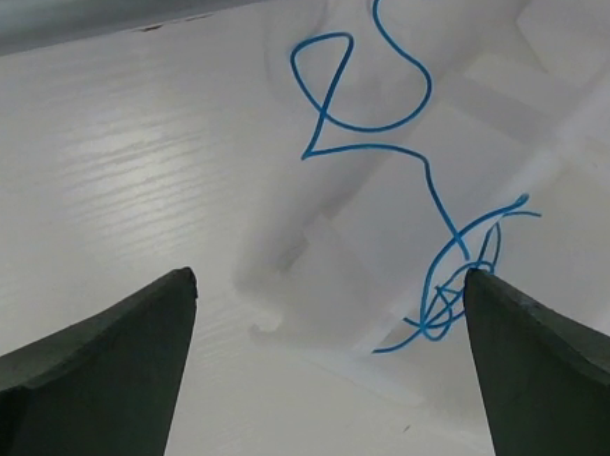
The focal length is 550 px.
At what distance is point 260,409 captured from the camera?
331 millimetres

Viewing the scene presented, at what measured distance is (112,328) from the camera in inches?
4.05

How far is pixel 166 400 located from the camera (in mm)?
129

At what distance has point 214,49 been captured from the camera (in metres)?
0.220

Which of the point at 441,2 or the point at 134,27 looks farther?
the point at 441,2

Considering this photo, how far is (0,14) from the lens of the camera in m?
0.203

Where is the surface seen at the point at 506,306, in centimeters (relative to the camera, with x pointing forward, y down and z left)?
(11.5, 1.7, -4.2)

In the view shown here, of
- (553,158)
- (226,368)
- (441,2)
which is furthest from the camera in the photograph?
(226,368)

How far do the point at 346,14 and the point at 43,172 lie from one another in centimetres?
13.8

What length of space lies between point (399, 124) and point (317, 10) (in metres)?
0.068

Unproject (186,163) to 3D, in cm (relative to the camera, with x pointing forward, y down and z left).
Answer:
(24.0, -2.7, 5.1)

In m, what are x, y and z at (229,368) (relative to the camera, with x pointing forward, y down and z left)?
(0.308, 0.077, 0.041)

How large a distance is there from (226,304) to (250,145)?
86 mm

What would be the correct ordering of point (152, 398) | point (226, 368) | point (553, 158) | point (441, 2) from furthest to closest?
point (226, 368) > point (441, 2) > point (553, 158) > point (152, 398)

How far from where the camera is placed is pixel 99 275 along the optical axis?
254mm

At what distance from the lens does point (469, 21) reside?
25.1cm

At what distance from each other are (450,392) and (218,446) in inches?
5.58

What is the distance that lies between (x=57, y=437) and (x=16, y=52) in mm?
165

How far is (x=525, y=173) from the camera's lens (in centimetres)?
19.7

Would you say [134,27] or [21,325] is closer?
[134,27]

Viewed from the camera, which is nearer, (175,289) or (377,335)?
(175,289)

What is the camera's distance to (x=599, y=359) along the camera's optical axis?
0.277ft

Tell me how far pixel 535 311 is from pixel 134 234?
0.186 meters
